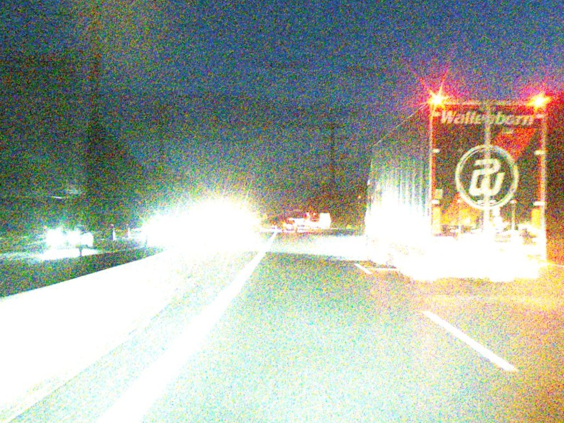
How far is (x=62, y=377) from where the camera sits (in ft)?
30.6

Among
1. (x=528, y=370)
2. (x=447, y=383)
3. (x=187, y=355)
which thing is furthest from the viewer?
(x=187, y=355)

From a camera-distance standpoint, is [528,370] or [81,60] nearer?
[528,370]

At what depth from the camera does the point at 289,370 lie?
32.2ft

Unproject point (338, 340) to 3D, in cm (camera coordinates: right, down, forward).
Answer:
(74, 161, 1230)

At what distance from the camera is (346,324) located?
1420cm

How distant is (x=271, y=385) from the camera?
29.1ft

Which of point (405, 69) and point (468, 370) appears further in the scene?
point (405, 69)

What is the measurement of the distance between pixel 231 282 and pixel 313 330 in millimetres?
10959

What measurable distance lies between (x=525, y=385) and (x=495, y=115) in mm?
10823

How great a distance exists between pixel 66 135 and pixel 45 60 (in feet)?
3.59

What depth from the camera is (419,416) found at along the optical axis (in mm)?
7431

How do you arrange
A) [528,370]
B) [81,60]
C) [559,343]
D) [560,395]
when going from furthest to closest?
[81,60] → [559,343] → [528,370] → [560,395]

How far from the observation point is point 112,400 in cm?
806

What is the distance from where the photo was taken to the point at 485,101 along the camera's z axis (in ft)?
62.6

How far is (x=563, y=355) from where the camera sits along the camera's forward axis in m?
11.1

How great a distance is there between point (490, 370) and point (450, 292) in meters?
10.9

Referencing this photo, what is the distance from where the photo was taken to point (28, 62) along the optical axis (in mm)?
13949

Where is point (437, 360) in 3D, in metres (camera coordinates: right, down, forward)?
(1.75, 1.60, 10.52)

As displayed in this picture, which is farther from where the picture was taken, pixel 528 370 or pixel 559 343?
pixel 559 343

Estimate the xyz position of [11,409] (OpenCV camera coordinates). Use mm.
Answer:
(-2162, 1518, 7613)

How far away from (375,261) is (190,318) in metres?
18.1

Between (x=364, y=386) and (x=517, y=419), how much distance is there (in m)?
1.79
